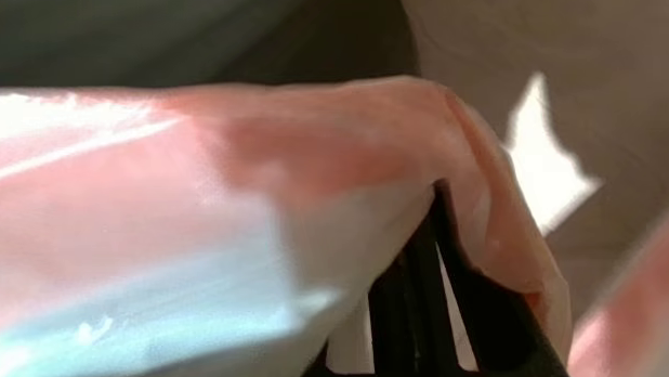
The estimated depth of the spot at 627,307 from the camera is 25.3 centimetres.
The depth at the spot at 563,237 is 33.7 centimetres.
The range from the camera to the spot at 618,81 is 29.6 centimetres.
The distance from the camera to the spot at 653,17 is 28.1 centimetres.
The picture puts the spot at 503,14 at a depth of 29.7 centimetres.
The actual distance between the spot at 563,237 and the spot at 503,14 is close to 11.2 centimetres.
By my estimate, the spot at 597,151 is 31.2 centimetres from the camera.
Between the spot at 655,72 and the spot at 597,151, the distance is 4.2 centimetres.
